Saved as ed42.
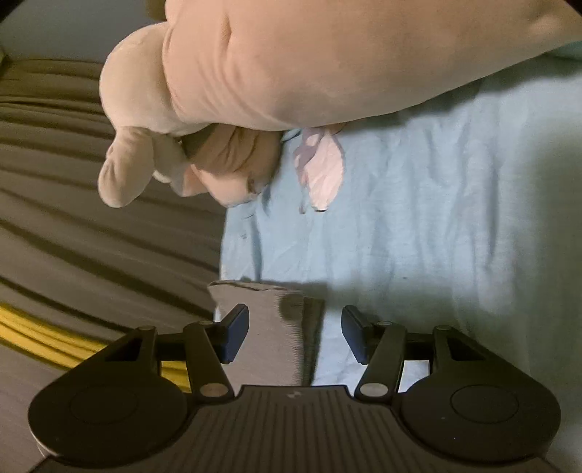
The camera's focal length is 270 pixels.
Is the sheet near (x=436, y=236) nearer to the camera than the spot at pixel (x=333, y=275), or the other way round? sheet near (x=436, y=236)
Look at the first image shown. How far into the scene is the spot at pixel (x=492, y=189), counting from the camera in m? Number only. 0.09
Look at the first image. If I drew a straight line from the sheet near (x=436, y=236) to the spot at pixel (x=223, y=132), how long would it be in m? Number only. 0.28
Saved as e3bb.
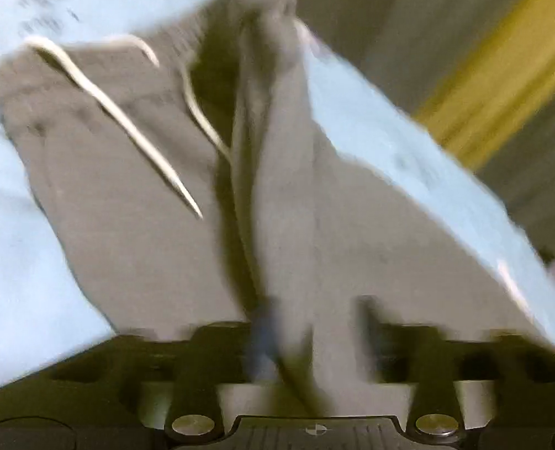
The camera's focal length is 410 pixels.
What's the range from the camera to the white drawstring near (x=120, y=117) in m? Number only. 0.24
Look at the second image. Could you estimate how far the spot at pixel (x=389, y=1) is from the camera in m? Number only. 1.02
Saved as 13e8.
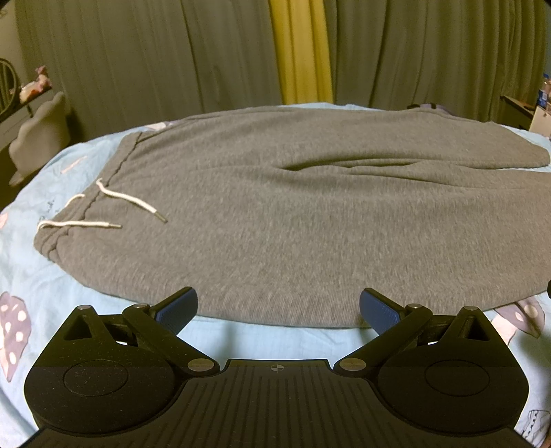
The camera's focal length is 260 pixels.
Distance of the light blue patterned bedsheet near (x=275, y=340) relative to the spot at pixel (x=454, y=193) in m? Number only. 0.28
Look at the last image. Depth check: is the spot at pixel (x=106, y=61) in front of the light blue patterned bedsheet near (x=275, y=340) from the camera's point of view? Nope
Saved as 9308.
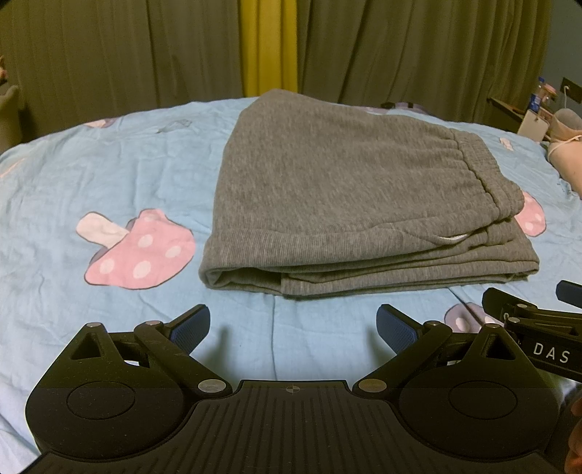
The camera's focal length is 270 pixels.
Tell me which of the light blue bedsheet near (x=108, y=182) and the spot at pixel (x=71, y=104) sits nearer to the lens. light blue bedsheet near (x=108, y=182)
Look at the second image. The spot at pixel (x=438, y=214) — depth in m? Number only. 0.44
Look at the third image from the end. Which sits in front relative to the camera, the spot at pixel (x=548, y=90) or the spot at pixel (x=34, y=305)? spot at pixel (x=34, y=305)
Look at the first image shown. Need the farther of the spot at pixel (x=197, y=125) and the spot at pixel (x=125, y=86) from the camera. spot at pixel (x=197, y=125)
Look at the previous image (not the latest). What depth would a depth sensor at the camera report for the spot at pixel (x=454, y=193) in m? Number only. 0.27
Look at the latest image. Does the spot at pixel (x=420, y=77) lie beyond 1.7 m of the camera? Nope
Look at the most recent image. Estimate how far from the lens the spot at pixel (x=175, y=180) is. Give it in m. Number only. 0.27
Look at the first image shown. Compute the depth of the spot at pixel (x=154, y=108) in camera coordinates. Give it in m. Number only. 0.20
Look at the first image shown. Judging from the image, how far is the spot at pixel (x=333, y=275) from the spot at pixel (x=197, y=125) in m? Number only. 0.20
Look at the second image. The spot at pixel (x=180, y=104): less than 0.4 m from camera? Yep
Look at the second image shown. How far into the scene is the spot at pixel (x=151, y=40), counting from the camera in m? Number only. 0.30
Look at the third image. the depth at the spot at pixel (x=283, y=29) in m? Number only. 0.85
